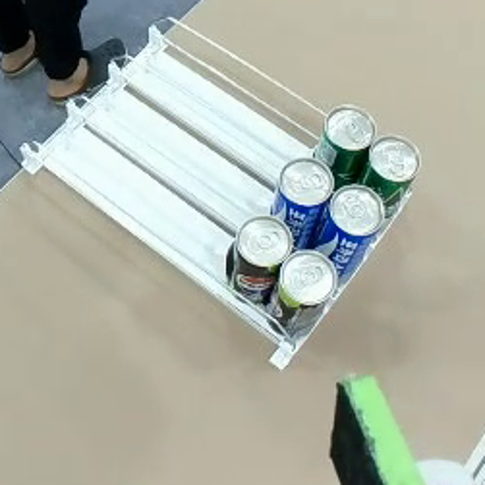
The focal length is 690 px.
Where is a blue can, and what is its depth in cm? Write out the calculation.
Location: (306, 184)
Edge pixels: (276, 192), (323, 210)
Span in pixels = √((323 - 276)² + (210 - 192)²) = 50 px
Physical span ≈ 4.7 cm
Distance = focal length · physical span / span in pixels = 690 · 4.7 / 50 = 64.9 cm
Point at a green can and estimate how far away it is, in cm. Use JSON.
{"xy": [391, 172], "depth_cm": 63.1}
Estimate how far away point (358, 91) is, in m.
0.845
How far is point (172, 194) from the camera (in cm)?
78.5
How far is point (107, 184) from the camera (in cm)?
79.1
